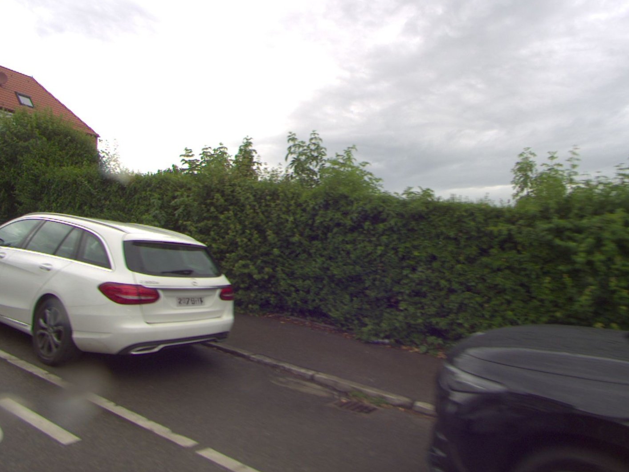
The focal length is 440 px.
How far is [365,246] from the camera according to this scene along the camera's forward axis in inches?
281

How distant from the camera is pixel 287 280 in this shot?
7.79m

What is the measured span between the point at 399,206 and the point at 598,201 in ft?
8.68

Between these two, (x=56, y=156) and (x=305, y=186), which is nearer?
(x=305, y=186)

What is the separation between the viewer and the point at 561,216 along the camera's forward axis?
554 cm

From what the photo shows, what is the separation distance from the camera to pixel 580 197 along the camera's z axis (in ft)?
17.0

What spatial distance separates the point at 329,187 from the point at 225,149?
159 inches

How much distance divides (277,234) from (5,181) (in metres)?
9.33

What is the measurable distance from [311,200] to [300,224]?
454mm

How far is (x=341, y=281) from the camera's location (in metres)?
7.28

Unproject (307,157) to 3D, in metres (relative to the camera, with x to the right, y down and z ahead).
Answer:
(-0.14, -1.48, 8.70)

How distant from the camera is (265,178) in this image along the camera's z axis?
8992 mm

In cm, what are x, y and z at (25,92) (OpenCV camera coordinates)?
(-2659, -1266, 4227)

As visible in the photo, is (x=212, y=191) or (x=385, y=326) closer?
(x=385, y=326)

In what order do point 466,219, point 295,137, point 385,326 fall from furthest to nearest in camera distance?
point 295,137 → point 385,326 → point 466,219

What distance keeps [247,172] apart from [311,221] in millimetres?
2457

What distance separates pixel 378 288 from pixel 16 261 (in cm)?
477

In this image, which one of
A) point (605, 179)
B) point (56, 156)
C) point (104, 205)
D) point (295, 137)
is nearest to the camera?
point (605, 179)

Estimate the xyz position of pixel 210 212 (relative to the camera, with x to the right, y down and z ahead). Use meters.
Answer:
(-2.04, -0.44, 8.75)

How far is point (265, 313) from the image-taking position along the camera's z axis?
316 inches

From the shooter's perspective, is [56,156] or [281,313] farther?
[56,156]

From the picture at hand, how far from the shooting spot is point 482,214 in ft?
20.4

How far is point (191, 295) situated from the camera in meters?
4.61
